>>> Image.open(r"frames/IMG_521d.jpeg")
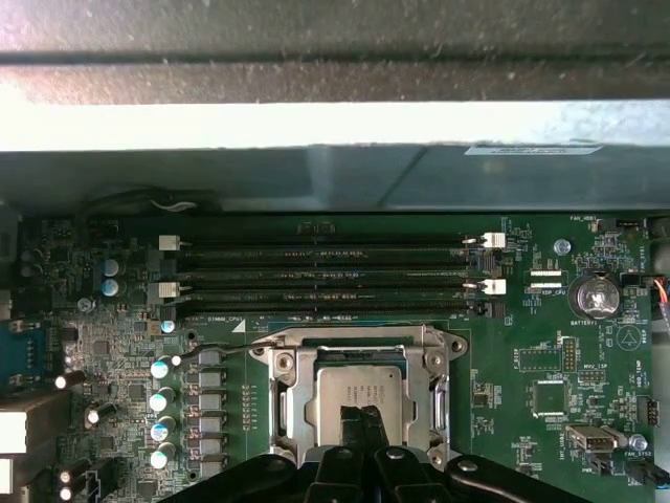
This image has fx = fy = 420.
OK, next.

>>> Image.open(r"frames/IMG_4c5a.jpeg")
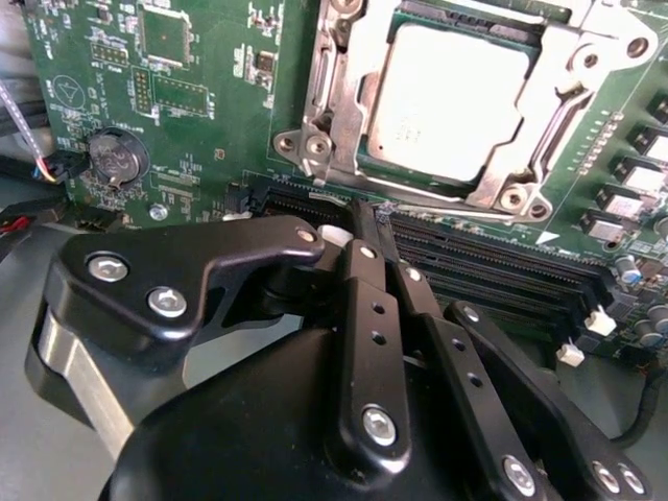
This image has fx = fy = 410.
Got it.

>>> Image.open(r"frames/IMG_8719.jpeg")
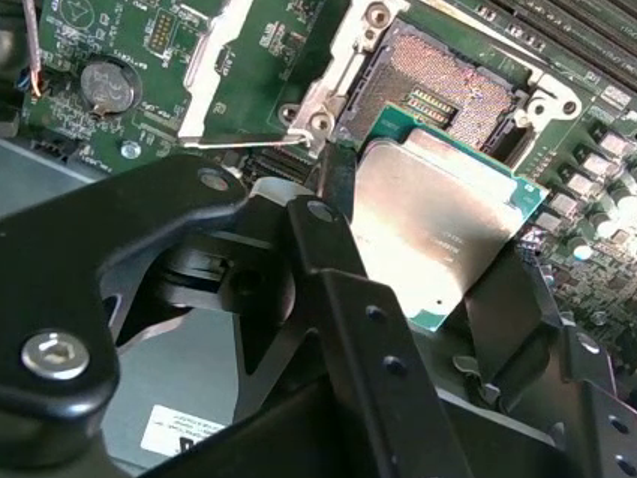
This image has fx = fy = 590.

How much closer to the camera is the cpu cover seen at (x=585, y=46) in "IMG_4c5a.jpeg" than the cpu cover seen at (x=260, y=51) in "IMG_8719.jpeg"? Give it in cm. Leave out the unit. 11.7
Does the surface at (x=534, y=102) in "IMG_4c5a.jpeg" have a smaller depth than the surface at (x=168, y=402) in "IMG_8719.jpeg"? Yes.
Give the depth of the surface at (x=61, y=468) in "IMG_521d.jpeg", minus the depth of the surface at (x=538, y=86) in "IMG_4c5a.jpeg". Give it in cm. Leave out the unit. 7.4
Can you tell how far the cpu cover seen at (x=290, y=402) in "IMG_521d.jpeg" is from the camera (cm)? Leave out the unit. 18.8
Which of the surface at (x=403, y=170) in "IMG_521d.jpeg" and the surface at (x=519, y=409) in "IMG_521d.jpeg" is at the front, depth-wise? surface at (x=403, y=170) in "IMG_521d.jpeg"
